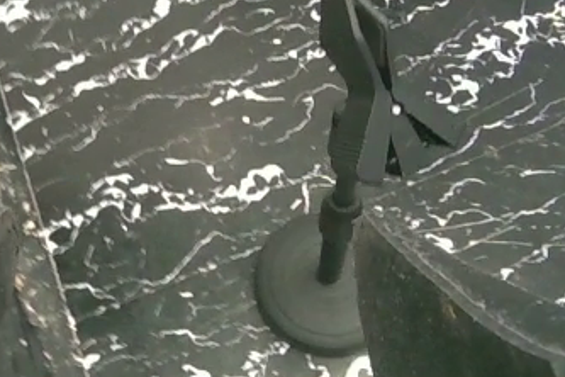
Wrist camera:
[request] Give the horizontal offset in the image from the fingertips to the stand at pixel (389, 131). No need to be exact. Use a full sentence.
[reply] In the left-right direction, the stand at pixel (389, 131) is displaced from the claw by 3 in right.
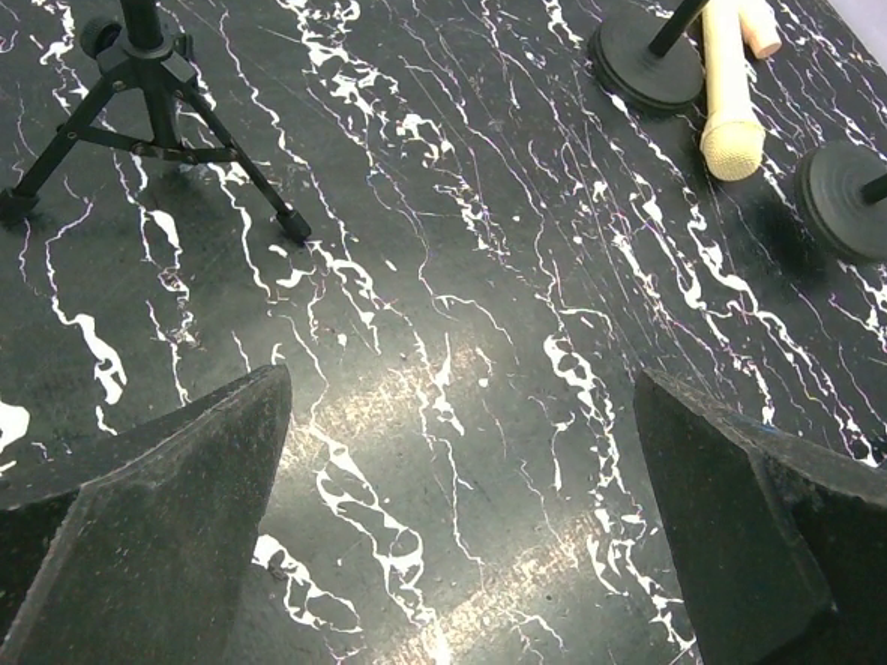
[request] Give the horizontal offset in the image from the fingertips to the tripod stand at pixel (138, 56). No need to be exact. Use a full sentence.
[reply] In the left-right direction, the tripod stand at pixel (138, 56) is displaced from the claw by 6 in left.
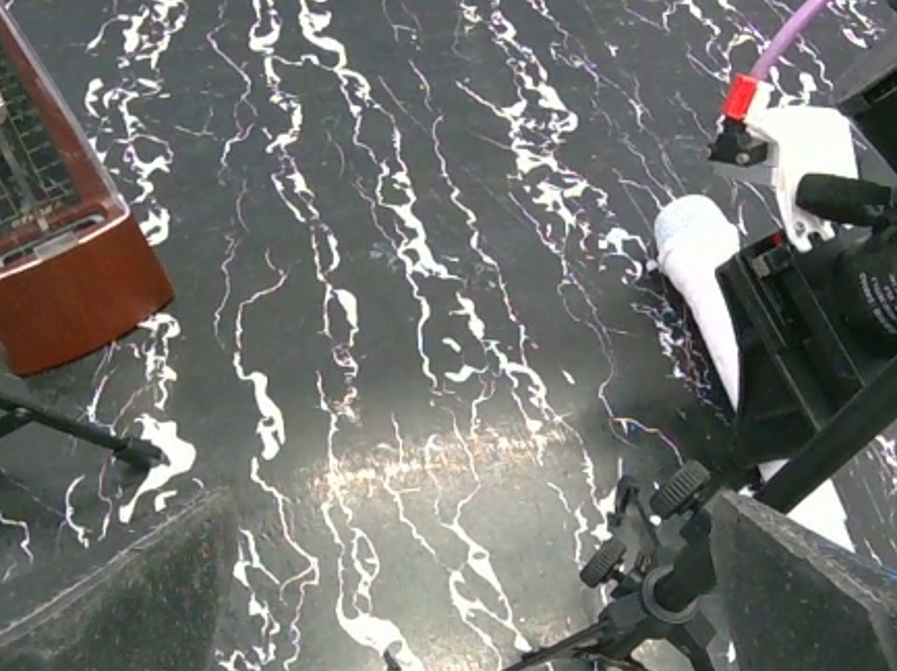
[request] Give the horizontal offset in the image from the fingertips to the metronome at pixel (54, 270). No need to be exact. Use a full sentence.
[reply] In the left-right direction, the metronome at pixel (54, 270) is displaced from the claw by 8 in left.
